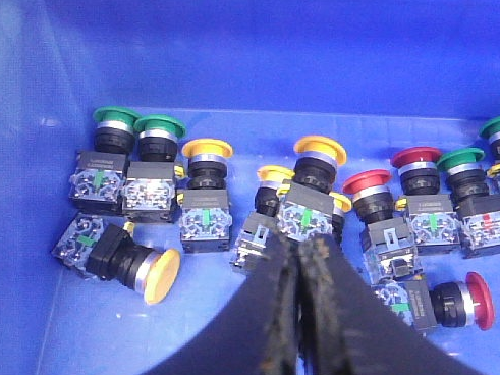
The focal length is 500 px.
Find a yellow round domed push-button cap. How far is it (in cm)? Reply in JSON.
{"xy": [164, 271], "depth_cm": 32.8}
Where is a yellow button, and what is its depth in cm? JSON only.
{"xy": [202, 146], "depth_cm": 37.1}
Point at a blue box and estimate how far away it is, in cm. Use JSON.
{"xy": [383, 44], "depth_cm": 35.3}
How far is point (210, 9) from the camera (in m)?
0.33
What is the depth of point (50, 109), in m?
0.33
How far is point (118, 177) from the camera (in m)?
0.36
